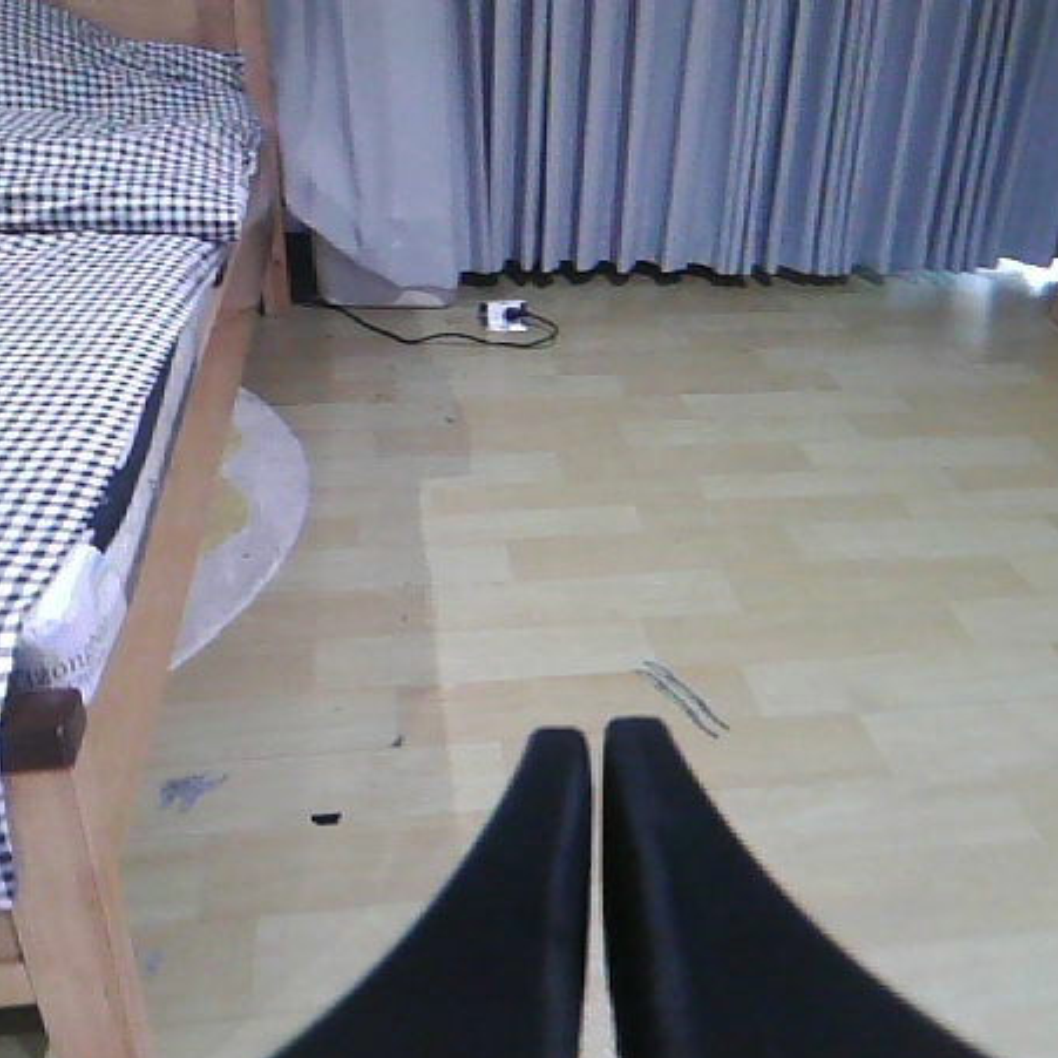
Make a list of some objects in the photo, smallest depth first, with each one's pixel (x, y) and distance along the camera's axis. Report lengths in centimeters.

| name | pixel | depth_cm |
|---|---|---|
| round light rug | [259, 510] | 197.0 |
| light blue curtain | [371, 92] | 264.0 |
| white power strip | [493, 315] | 281.2 |

